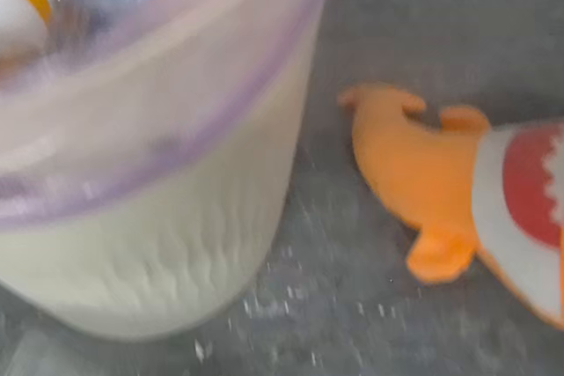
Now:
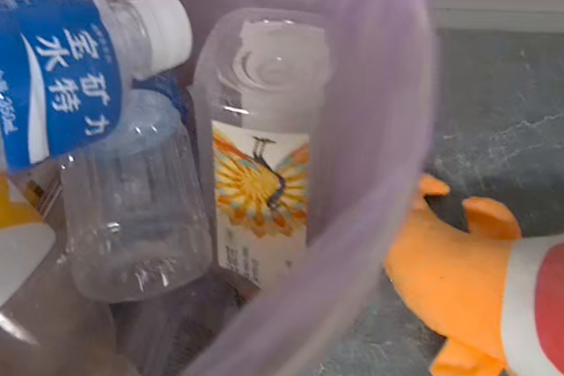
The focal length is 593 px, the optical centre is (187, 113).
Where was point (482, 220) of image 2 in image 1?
[457, 125]
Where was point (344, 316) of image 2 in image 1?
out of view
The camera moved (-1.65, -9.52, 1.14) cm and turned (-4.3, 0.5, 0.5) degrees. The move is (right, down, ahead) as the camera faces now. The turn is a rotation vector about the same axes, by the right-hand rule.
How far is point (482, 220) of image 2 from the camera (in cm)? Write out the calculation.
Match in image 1: (457, 125)
Lens distortion: small, but non-square pixels can throw off triangulation
Depth by eye ≈ 41.0 cm
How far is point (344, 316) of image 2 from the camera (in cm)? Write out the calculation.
Match in image 1: out of view, so can't triangulate
Depth by eye ≈ 14.1 cm
